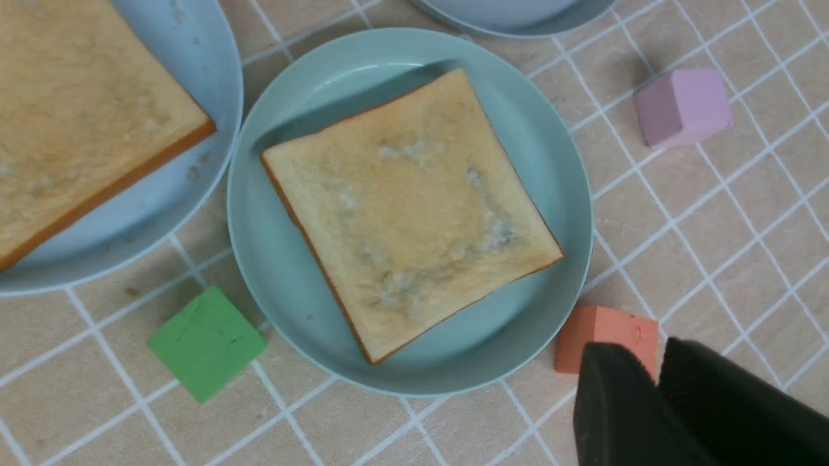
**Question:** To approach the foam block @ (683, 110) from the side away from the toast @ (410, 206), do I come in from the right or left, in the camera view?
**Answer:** Right.

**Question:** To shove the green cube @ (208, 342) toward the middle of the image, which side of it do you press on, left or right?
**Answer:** Left.

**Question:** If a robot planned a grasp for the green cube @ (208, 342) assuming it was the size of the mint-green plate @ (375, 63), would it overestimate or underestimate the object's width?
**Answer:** Overestimate.

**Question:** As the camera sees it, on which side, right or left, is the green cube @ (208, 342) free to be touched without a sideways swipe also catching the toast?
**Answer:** Left.

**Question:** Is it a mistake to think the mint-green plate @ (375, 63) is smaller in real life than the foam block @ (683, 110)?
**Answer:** Yes.

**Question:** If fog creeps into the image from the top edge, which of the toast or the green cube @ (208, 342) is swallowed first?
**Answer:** The toast.

